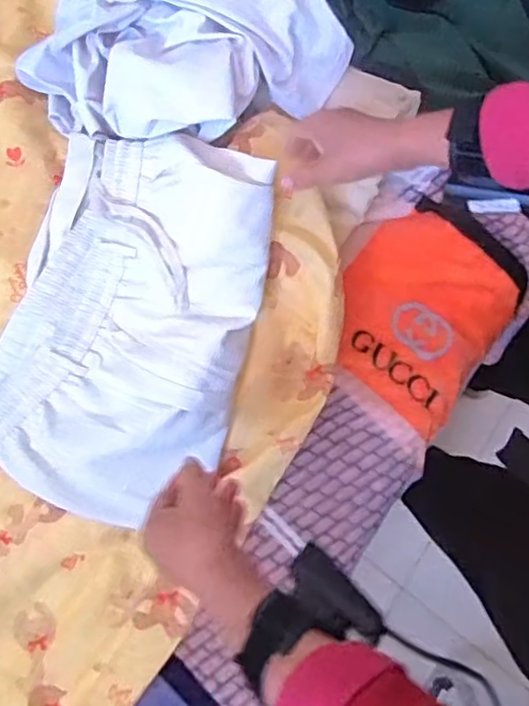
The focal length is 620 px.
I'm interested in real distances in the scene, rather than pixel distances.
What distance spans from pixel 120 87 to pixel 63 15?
14.8 centimetres

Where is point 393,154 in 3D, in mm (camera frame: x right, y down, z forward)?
(107, -165, 494)

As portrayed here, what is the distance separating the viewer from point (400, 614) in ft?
4.221

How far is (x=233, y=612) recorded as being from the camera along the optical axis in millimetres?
479

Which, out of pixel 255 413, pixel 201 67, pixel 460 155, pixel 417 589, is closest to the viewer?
pixel 460 155

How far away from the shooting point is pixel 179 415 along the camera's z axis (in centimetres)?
66.9

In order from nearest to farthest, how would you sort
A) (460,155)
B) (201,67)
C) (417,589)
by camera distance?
(460,155) → (201,67) → (417,589)

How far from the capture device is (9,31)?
710 millimetres

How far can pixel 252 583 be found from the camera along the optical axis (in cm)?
50.3

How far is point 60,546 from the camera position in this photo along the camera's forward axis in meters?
0.729

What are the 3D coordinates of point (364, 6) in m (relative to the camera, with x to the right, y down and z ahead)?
(0.122, -0.410, 0.672)

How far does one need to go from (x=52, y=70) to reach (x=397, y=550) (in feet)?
3.535

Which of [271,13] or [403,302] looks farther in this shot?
[403,302]

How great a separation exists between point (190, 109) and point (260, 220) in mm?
137

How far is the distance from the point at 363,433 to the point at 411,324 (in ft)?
0.461

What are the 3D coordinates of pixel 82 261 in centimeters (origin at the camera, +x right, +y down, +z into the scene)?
(-20.7, -10.7, 69.2)

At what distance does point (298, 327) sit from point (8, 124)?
1.383 feet

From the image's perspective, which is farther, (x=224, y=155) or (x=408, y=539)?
(x=408, y=539)

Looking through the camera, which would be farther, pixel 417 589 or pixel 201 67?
pixel 417 589

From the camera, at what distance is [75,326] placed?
696 mm

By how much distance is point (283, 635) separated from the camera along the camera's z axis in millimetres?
461

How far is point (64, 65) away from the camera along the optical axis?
66.1cm

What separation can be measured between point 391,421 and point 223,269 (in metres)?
0.283
